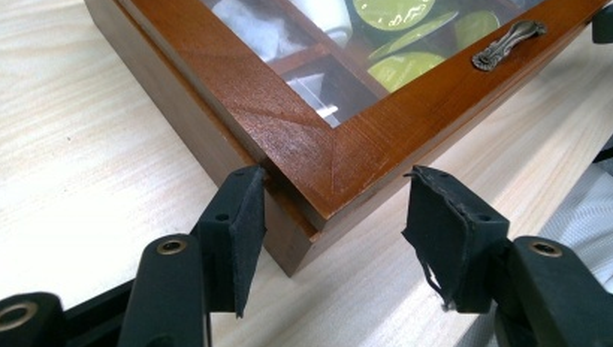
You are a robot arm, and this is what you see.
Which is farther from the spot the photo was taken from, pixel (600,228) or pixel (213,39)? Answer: pixel (600,228)
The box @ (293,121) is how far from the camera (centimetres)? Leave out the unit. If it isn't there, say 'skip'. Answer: 9.5
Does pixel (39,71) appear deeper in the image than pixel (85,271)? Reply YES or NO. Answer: YES
